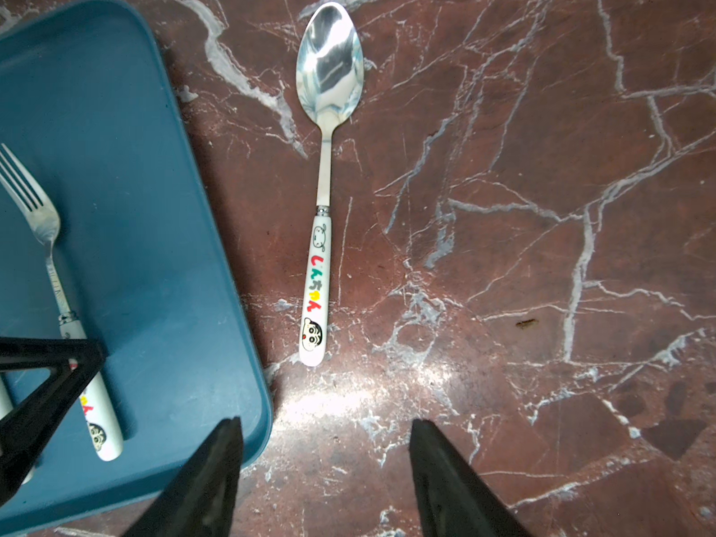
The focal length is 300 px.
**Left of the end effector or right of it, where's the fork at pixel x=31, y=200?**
The answer is left.

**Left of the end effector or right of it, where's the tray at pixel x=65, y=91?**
The answer is left.

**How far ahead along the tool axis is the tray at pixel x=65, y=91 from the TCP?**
Estimated 14.4 cm.

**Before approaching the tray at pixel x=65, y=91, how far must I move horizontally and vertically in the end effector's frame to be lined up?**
The sideways and vertical offset from the gripper's axis to the tray at pixel x=65, y=91 is 16.0 cm left and 9.3 cm up.

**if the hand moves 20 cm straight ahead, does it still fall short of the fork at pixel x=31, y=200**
nope

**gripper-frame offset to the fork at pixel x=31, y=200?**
You'd move 18.2 cm left, 3.7 cm up and 11.9 cm forward.

